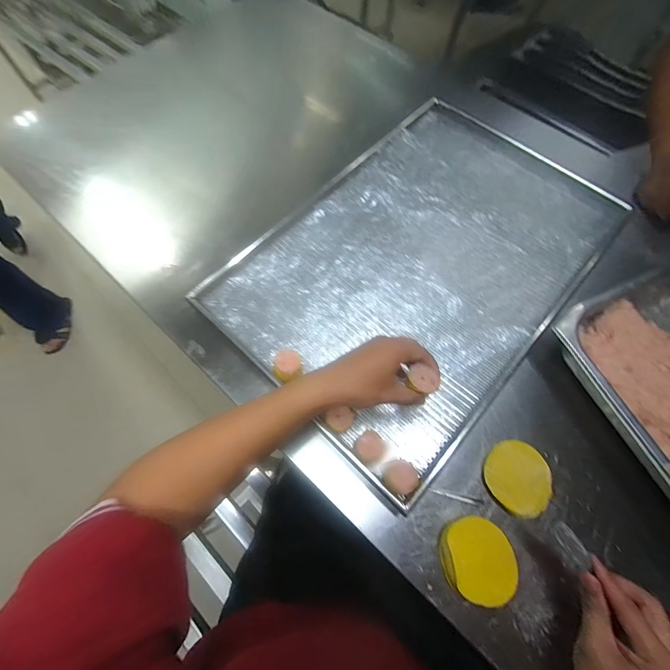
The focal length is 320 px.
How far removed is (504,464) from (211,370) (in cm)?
40.8

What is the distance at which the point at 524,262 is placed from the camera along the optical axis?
524mm

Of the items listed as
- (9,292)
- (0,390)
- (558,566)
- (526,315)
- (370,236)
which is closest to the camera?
(558,566)

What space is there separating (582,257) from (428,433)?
374 millimetres

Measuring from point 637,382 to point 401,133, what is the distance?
53.8 centimetres

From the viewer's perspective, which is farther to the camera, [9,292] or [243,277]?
[9,292]

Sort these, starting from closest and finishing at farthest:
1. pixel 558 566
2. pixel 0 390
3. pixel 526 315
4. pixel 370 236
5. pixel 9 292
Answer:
pixel 558 566
pixel 526 315
pixel 370 236
pixel 9 292
pixel 0 390

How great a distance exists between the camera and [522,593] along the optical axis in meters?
0.37

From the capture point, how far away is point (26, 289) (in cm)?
122.8

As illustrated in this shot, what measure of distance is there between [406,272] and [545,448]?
30.9 centimetres

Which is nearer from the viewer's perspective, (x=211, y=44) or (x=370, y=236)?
(x=370, y=236)

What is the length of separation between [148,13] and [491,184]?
220.3 centimetres

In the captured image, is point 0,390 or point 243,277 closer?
point 243,277

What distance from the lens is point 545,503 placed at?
397 millimetres

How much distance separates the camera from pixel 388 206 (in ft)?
1.82

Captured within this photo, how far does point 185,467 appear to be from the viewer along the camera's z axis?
0.30 m

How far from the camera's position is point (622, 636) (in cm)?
29.8

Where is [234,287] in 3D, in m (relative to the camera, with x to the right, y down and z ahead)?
(-0.157, -0.074, 0.506)

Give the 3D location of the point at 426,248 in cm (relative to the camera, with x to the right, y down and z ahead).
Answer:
(14.9, -14.1, 52.7)

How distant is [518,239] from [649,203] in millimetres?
266

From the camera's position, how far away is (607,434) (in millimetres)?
429

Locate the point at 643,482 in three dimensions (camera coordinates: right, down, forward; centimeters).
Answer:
(38.8, 18.5, 40.8)

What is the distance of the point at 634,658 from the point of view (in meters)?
0.28
